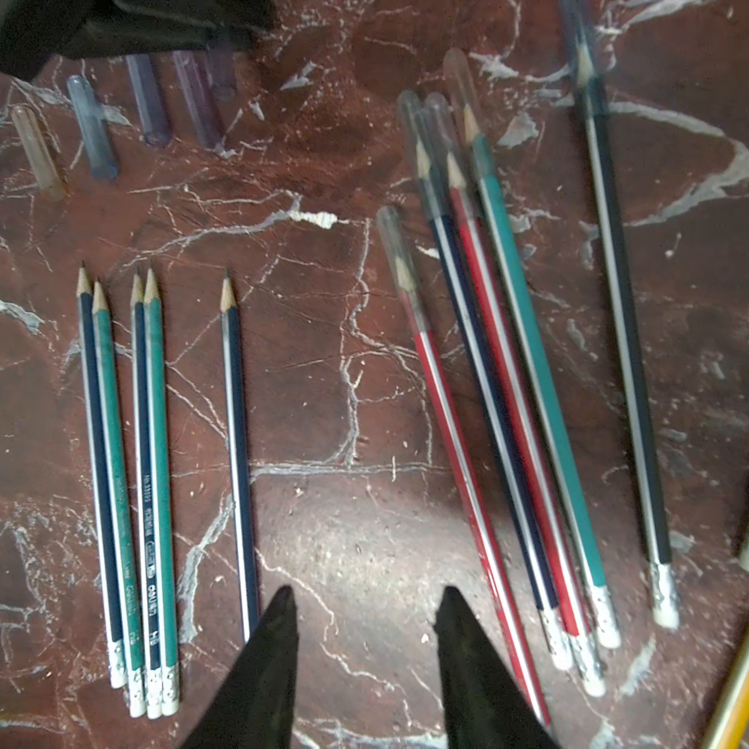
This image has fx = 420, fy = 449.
In the gripper's forward direction, the gap from the tips to the pencils at [495, 388] measures 68mm.
In the left-right direction, the pencils at [495, 388] are displaced from the claw by 45mm to the right.
To bring the jaws onto the pencils at [495, 388] vertically in the wrist view, the gripper should travel 16mm up.
